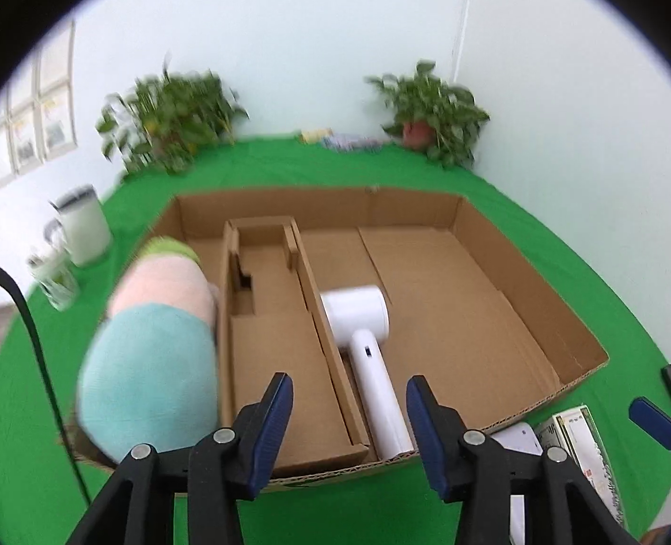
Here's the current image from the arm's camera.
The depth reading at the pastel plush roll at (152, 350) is 5.1 in.
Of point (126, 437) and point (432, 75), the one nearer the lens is point (126, 437).
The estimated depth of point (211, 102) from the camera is 30.3 in.
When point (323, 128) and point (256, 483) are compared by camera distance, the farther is point (323, 128).
